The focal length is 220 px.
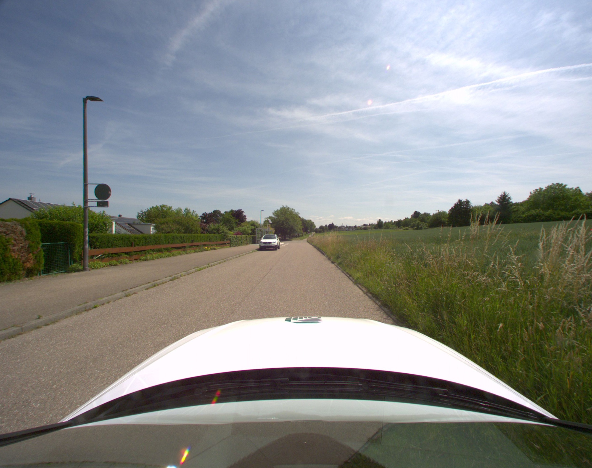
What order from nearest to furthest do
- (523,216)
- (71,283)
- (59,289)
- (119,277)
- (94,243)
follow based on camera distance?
(59,289)
(71,283)
(119,277)
(94,243)
(523,216)

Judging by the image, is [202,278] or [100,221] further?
[100,221]

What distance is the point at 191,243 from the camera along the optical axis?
53.6ft

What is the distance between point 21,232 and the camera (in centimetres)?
640

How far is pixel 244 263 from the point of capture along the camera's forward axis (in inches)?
463

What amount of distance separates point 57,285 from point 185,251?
9368 mm

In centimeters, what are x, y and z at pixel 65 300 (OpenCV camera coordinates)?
(-505, 144, 476)

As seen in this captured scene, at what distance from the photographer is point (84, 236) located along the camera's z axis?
8.28 metres

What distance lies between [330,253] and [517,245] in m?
8.37

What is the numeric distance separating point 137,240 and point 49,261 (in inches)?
141

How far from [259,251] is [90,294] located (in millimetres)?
16338

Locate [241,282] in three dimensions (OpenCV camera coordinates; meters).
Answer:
(-1.86, 1.56, 7.11)

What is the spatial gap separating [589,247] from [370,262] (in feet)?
15.2

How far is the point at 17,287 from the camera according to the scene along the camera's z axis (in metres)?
5.72

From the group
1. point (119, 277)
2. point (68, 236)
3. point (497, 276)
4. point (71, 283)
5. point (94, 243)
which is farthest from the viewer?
point (94, 243)

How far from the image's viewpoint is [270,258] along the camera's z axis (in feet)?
46.3

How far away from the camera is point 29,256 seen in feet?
21.5

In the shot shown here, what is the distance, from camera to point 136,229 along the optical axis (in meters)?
42.7

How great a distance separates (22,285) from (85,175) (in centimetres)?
402

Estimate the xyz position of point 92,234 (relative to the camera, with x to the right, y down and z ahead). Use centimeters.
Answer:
(-832, 8, 886)

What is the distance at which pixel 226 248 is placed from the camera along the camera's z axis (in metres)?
22.6

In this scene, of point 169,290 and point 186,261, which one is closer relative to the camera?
point 169,290
